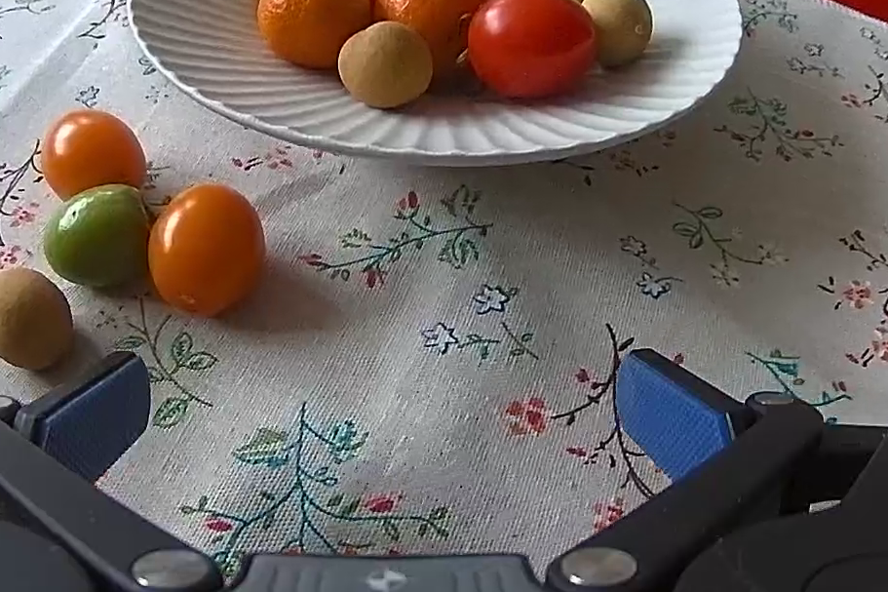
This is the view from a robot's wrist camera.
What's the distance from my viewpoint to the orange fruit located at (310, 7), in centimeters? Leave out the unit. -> 21.6
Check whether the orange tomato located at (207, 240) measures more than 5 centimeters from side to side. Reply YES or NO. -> NO
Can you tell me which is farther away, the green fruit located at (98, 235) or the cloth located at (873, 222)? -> cloth
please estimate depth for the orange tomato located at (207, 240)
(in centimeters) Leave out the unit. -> 17.3
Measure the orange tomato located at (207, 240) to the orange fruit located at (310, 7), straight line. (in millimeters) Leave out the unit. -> 83
